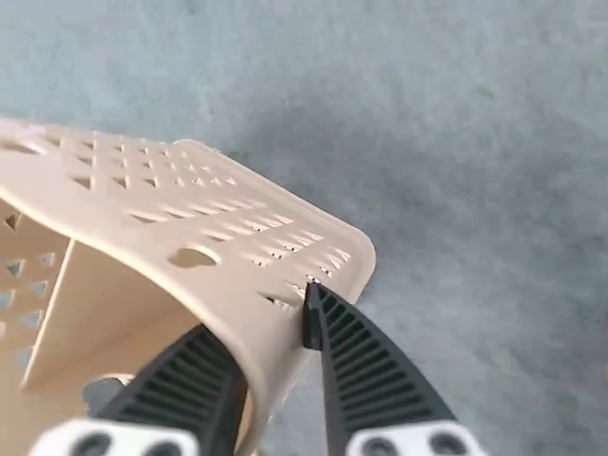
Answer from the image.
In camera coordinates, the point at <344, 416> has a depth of 0.082m.
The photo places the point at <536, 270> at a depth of 0.286m.
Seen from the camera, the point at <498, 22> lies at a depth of 0.324m.
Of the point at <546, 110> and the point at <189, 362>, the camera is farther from the point at <546, 110>.
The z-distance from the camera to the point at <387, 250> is 0.303m.
